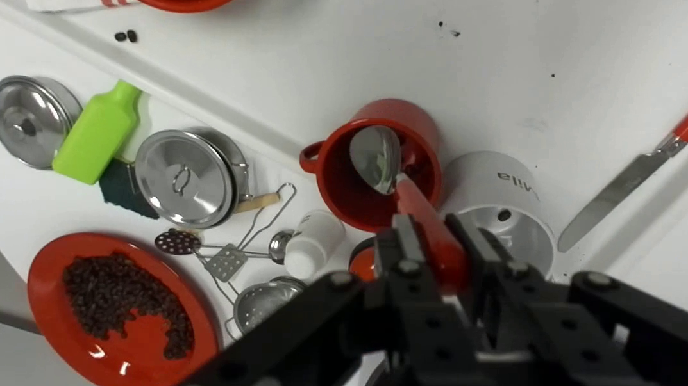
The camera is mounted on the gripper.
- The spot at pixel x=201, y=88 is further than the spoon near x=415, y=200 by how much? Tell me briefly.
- Roughly 22.2cm.
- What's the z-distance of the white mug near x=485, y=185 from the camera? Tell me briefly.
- Around 32.8cm.
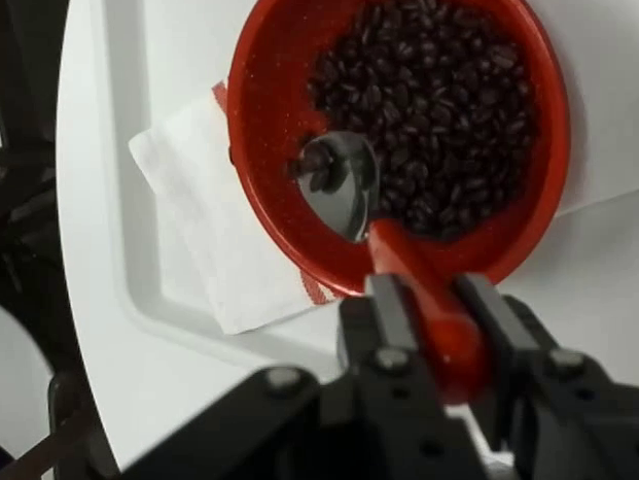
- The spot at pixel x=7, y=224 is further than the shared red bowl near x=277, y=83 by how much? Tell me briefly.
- Roughly 112.0cm.
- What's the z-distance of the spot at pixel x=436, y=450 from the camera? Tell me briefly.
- Around 9.8cm.
